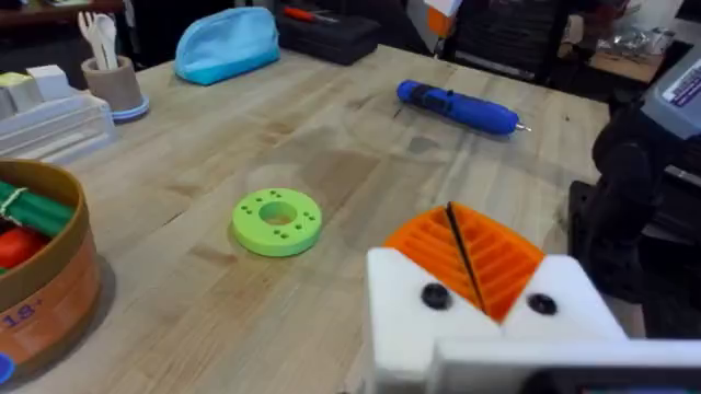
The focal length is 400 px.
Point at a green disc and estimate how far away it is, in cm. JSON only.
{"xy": [276, 215], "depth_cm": 42.0}
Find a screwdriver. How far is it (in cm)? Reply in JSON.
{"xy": [487, 116], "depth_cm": 63.0}
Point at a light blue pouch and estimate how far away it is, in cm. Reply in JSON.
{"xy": [227, 44], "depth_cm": 68.2}
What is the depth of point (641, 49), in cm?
147.8
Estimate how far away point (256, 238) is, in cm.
37.0
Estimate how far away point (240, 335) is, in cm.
31.1
